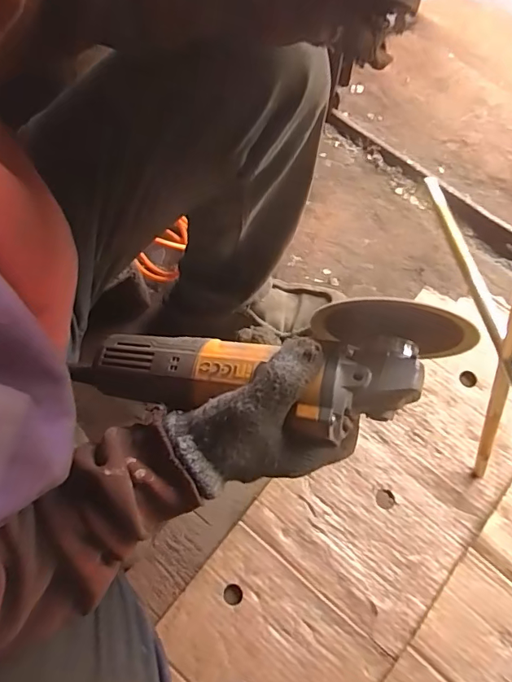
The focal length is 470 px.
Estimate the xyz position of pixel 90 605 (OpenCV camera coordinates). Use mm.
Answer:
(-118, 189, 338)

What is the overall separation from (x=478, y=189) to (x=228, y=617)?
82.8 centimetres

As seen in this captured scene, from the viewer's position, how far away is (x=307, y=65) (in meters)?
0.35

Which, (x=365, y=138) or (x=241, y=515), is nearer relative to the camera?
(x=241, y=515)

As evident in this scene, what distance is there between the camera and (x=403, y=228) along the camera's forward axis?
2.697 ft

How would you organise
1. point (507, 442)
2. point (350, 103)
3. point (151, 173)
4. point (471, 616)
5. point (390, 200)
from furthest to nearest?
point (350, 103) > point (390, 200) > point (507, 442) > point (471, 616) > point (151, 173)

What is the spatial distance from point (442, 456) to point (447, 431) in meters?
0.04

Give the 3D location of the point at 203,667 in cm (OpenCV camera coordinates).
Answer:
(-6.1, 38.1, 55.1)

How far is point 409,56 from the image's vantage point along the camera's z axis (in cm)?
99.9

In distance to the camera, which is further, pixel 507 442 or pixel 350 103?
pixel 350 103

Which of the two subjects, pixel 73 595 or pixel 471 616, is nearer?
pixel 73 595

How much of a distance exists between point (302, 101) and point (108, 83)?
156mm

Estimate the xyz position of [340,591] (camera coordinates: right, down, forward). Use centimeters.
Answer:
(10.5, 31.0, 58.2)

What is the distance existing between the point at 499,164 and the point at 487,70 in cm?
26.1

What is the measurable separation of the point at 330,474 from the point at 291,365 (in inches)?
14.62

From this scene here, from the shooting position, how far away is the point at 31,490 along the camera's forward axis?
257 millimetres

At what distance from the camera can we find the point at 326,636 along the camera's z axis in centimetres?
56.8

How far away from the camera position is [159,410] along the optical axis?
35.8 centimetres

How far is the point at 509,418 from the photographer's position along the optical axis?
2.190 ft

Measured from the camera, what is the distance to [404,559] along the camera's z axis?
60.0 centimetres

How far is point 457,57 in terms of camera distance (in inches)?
39.64

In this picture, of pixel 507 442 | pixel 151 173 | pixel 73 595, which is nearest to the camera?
pixel 73 595

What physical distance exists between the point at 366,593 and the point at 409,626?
0.196 ft
